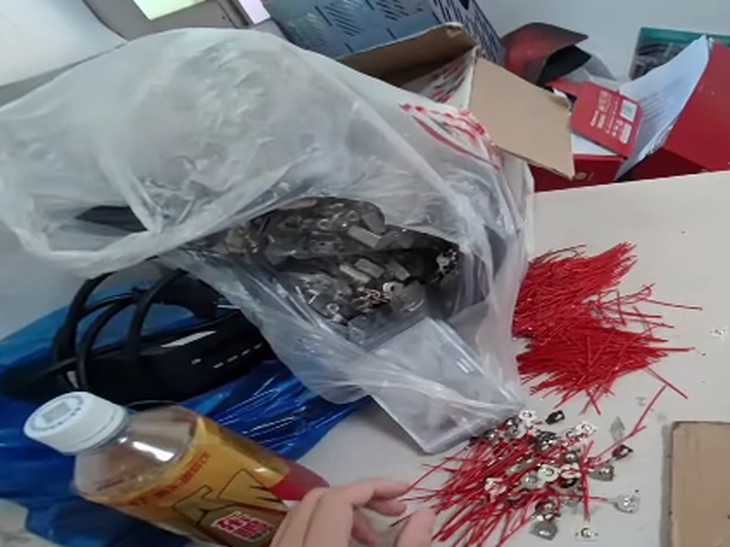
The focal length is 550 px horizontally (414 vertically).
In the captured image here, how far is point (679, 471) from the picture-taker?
0.27 metres

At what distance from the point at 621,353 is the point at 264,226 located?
0.956ft

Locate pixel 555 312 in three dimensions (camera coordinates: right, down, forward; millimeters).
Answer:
(156, 41, 438)

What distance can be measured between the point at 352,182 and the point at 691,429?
0.940 ft

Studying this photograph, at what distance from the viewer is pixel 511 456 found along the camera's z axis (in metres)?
0.33

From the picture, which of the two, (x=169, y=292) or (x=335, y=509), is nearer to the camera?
(x=335, y=509)

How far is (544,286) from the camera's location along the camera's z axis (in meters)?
0.47

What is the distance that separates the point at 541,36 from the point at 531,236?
2.539 feet

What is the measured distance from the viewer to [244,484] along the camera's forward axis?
29.8 cm

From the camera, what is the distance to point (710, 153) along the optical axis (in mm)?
901

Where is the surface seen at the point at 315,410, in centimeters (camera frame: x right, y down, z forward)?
(-3.6, 13.5, 42.1)

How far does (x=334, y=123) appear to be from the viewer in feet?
1.23

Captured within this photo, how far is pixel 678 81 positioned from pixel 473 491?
3.645 ft

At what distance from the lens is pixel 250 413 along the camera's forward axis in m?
0.40

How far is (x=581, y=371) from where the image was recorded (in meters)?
0.37

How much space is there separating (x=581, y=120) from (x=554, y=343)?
2.429 ft

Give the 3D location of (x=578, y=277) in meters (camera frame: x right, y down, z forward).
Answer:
(0.190, 0.001, 0.472)

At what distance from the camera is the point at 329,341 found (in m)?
0.38

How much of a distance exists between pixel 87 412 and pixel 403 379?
0.16m
